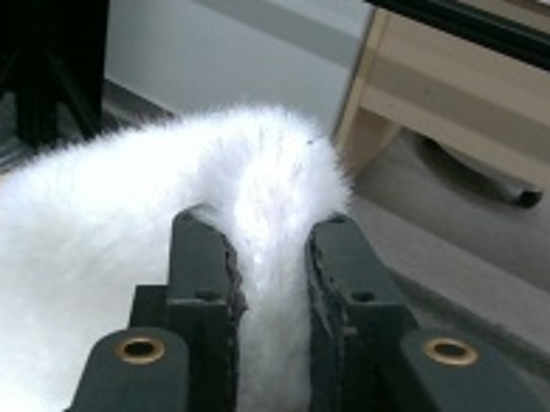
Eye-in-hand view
Operator: Point (289, 29) is how far from the camera, in meters? A rough figure will do. Leave out the unit.
Robot: 1.4
Operator: Depth to point (15, 7), please. I need it in meters. A rough figure will do. Leave out the unit.
Robot: 1.4
Operator: Let me check the distance from point (362, 80) to point (531, 331). I need it in meters. A rough figure will do. Leave out the unit.
Robot: 0.7
Operator: How far does point (447, 63) lie from the point of view of this shot, in meters? A rough figure will do. Leave out the unit.
Robot: 1.3
Operator: Report the point-to-point distance between point (447, 63) and point (520, 249). I need it in meters. A rough figure will do. Leave out the unit.
Robot: 0.6
Operator: I wonder if point (531, 331) is further away from the camera than point (520, 249). Write 1 for yes and 0 for no.
Robot: 0
